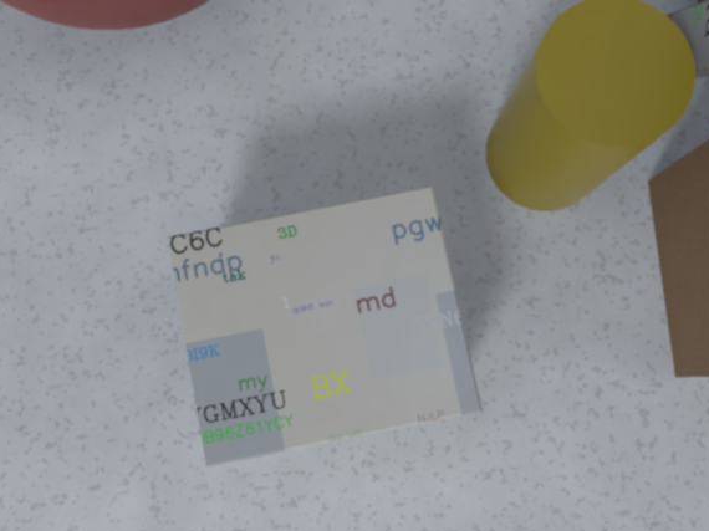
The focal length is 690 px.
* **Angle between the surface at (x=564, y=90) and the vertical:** 90 deg
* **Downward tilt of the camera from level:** 80 deg
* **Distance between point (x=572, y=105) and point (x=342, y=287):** 9.2 cm
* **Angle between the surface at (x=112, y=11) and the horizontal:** 87 deg
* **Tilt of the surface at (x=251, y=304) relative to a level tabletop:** 0 deg
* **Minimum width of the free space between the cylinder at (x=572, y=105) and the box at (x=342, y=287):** 4.1 cm
